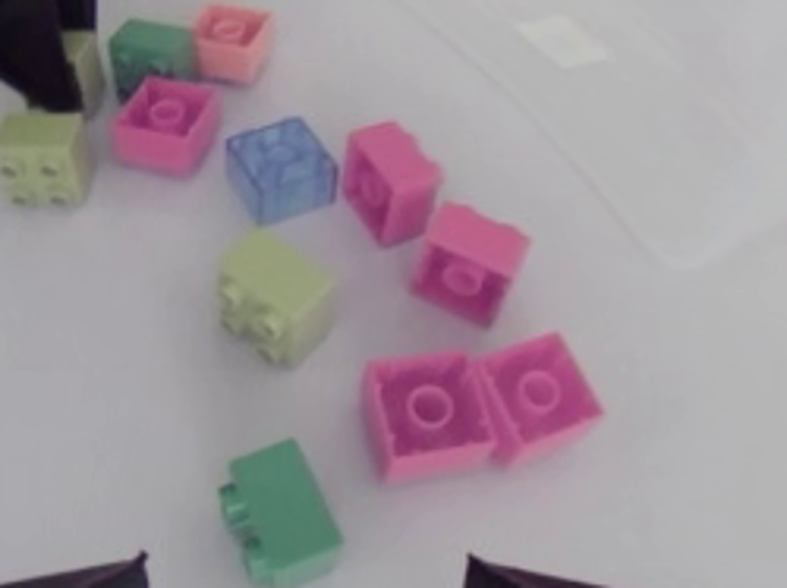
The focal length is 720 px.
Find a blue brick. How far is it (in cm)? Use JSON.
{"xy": [284, 165], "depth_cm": 24.6}
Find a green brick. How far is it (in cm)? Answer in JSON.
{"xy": [269, 501], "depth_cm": 17.9}
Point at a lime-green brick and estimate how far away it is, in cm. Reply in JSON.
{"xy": [45, 158], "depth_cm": 23.0}
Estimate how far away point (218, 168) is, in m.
0.268
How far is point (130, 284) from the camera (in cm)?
24.2
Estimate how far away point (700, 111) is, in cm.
31.0
